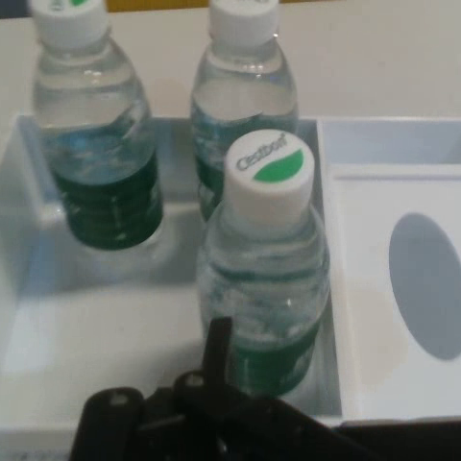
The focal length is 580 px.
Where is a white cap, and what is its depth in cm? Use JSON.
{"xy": [268, 162], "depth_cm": 20.0}
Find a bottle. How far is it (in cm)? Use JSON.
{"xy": [264, 254], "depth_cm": 22.3}
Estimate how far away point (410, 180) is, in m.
0.35
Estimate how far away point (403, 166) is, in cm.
35.6
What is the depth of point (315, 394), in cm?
30.7
